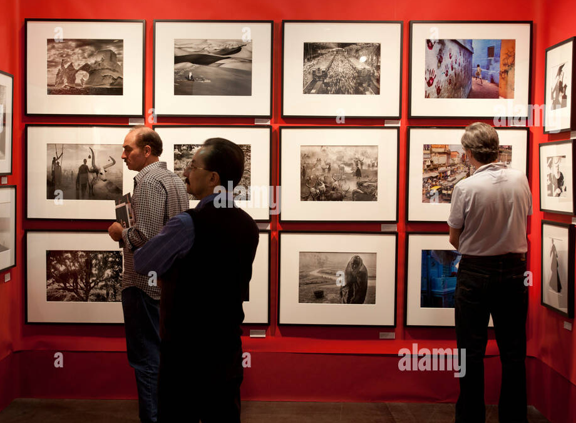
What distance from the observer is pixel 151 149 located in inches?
152

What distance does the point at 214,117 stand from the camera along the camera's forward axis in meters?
4.76

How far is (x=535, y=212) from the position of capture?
15.9ft

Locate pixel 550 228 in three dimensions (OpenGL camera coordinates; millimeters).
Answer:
(1880, -121, -4571)

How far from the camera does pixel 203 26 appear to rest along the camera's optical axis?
4.70m

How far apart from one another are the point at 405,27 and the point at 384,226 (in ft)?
5.04

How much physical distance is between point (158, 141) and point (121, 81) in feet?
3.56

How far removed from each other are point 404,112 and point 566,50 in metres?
1.16

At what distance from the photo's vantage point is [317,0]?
15.8 ft

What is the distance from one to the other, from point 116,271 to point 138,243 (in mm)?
1198

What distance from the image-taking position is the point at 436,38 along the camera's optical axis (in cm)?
482

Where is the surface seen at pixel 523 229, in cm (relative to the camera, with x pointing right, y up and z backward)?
(147, -11, -398)

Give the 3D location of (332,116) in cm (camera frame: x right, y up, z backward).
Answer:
(33, 73, -479)

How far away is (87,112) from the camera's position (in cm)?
468

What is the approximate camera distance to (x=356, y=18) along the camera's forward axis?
482cm

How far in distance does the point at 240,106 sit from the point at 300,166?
0.65 m

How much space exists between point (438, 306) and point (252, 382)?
1569 mm

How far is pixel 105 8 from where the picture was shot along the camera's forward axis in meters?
4.69
